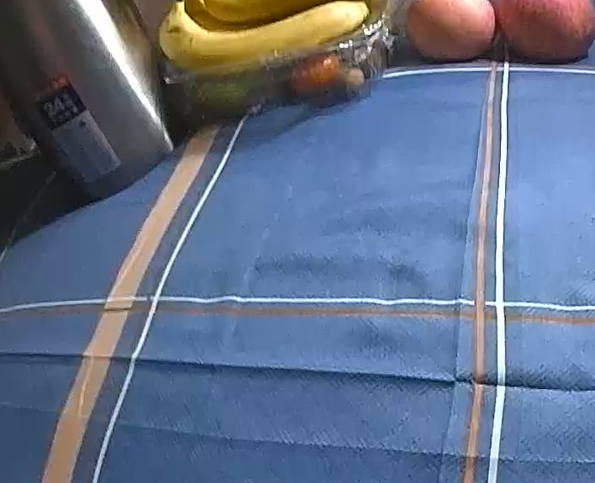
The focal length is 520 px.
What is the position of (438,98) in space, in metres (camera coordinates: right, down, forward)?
(0.097, -0.109, 0.363)

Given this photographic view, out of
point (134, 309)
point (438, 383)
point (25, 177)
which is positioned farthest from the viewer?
point (25, 177)

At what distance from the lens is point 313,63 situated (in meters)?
0.387

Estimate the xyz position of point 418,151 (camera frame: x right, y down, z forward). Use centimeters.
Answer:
(7.5, -6.0, 32.8)

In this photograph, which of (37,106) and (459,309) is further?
(37,106)

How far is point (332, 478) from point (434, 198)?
0.169 meters

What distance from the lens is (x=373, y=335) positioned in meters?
0.243

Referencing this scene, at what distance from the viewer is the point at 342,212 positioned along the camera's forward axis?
31.0 centimetres

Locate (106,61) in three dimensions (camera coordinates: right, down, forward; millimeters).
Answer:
(-156, -146, 372)

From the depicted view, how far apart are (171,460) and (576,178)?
0.893 ft

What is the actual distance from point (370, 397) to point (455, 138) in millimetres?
189

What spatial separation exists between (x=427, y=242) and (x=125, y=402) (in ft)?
0.620

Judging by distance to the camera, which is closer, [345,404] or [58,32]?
[345,404]

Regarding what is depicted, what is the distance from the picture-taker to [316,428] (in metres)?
0.220

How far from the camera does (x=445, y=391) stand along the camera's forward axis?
0.210 meters

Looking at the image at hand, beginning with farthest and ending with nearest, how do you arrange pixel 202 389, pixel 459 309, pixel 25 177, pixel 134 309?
pixel 25 177, pixel 134 309, pixel 202 389, pixel 459 309

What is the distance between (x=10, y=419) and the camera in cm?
30.1

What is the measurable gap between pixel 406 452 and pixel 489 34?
0.331 meters

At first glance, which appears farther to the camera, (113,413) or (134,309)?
(134,309)

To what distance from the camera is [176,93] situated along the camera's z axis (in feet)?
1.407

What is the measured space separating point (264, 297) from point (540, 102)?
9.13 inches

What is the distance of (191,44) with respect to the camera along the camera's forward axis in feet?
1.312

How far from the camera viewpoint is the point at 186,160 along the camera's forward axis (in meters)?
0.415
